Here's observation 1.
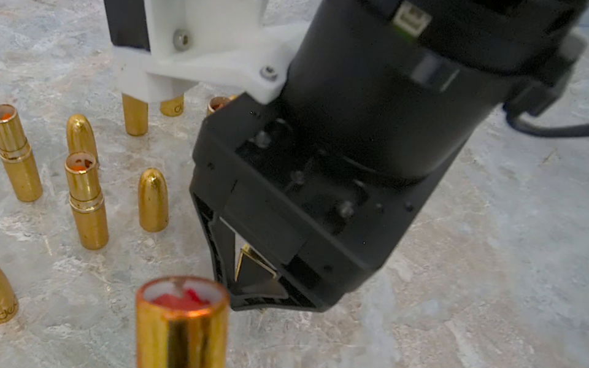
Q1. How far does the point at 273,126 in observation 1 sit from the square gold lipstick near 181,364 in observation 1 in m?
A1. I get 0.09 m.

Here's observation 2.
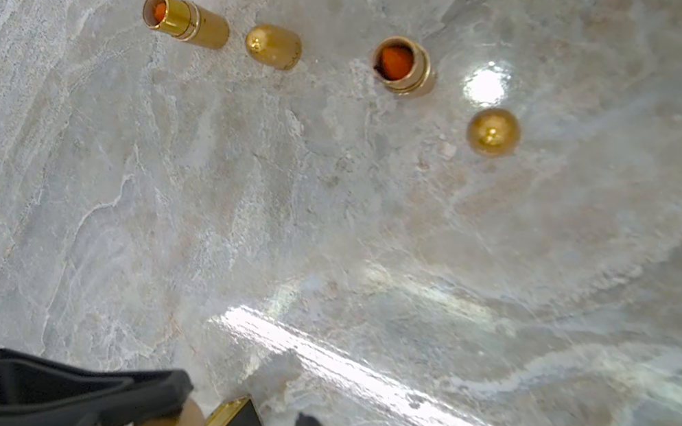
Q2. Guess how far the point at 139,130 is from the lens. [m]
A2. About 0.28 m from the camera.

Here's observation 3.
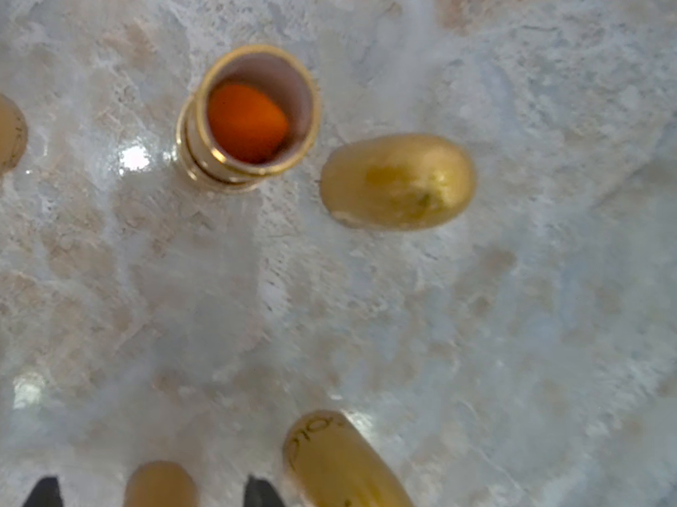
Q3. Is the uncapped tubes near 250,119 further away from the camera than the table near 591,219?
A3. no

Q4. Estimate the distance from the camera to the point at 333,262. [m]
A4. Looks like 0.14 m.

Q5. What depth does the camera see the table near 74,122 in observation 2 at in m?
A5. Roughly 0.29 m.

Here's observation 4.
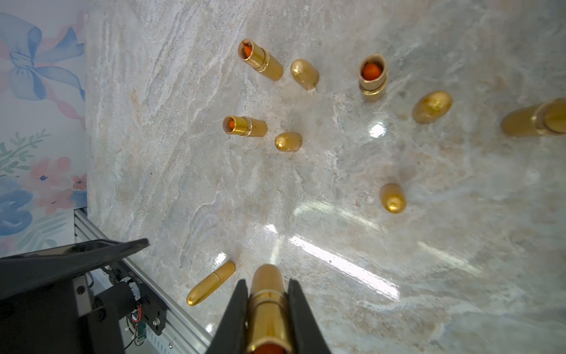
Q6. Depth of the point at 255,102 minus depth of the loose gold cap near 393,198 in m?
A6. Depth difference is 0.09 m.

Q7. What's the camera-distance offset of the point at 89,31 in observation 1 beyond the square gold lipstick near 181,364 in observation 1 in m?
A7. 0.34 m, approximately.

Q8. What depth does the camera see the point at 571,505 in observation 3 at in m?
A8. Roughly 0.16 m.

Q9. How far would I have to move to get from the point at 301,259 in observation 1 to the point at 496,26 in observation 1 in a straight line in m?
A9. I'd say 0.08 m.

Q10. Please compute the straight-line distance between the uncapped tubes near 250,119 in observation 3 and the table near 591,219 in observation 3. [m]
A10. Just about 0.11 m.

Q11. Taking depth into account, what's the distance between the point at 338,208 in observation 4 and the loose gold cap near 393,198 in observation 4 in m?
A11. Roughly 0.06 m.

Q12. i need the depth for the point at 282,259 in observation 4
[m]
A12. Approximately 0.24 m.

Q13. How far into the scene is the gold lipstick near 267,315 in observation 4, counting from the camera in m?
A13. It's roughly 0.07 m from the lens.

